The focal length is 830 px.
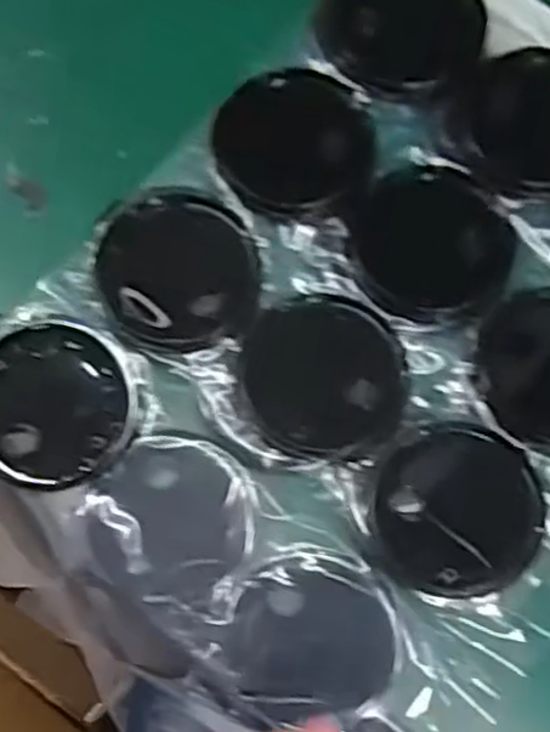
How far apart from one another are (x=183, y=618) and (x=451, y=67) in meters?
0.303

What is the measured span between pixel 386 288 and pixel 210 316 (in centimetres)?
8.4

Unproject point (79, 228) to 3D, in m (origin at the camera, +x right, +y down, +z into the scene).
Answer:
(-0.099, -0.066, 0.433)

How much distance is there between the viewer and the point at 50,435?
1.228 feet

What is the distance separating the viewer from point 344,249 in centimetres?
41.4

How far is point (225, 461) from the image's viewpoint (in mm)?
369

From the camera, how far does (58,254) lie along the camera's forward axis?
42.8 centimetres

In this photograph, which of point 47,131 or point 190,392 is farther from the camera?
point 47,131

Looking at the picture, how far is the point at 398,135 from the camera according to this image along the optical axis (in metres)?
0.434

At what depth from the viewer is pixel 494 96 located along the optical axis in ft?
1.469

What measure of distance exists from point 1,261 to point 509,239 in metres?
0.245

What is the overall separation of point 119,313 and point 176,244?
0.042 metres

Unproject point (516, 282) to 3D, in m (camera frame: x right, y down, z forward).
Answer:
(0.113, -0.036, 0.408)

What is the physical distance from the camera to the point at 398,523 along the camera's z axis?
0.369m

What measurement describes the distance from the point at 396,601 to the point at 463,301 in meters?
0.145

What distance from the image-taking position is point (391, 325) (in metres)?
0.399

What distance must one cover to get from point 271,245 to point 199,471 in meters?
0.115

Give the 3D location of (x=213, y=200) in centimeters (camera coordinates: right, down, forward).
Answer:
(-3.0, -7.5, 41.6)

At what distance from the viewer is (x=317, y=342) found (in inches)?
15.53

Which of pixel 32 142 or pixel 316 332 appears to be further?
pixel 32 142

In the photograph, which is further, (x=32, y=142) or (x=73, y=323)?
(x=32, y=142)
